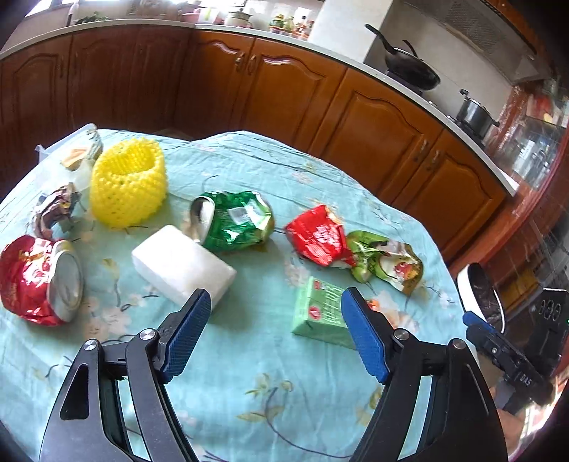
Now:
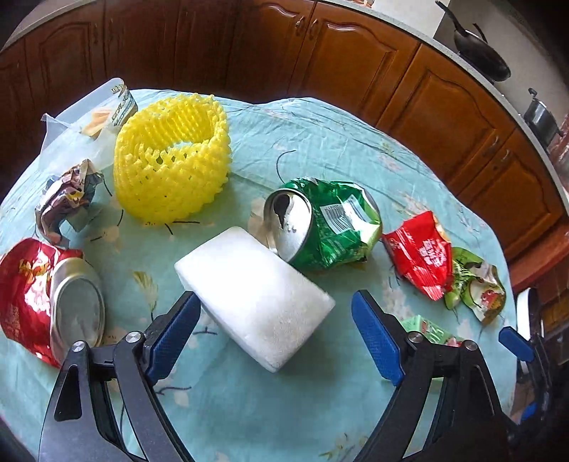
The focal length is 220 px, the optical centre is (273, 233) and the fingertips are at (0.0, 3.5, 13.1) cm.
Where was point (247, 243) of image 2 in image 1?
[178, 236]
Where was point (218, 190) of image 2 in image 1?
[159, 204]
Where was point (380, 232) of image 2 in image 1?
[273, 222]
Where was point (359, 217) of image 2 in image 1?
[256, 213]
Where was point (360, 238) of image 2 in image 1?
[255, 226]
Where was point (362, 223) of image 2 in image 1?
[258, 216]
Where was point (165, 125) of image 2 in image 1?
[123, 159]
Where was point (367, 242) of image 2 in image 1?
[261, 228]
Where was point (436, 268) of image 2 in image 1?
[330, 245]
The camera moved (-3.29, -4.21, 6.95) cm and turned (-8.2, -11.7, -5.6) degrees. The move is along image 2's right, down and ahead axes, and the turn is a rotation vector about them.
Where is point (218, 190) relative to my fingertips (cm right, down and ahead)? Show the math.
Same point in image 1: (159, 204)
Lens distortion: too large to triangulate
Depth ≈ 16.4 cm
Right of the camera ≈ -4.3 cm
Down from the camera ≈ -3.3 cm
From the fingertips = (right, down, depth) - fingertips = (-4.3, -3.3, 16.4) - (0.0, 3.5, 13.1) = (-4.3, -6.8, 3.3) cm
Between the fingers? no
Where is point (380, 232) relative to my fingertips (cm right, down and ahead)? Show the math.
Same point in image 1: (273, 222)
Lens distortion: too large to triangulate
Depth ≈ 15.6 cm
Right of the camera ≈ 8.3 cm
Down from the camera ≈ -0.1 cm
From the fingertips = (right, down, depth) - fingertips = (8.3, -0.1, 15.6) - (0.0, 3.5, 13.1) = (8.3, -3.6, 2.5) cm
Between the fingers? no
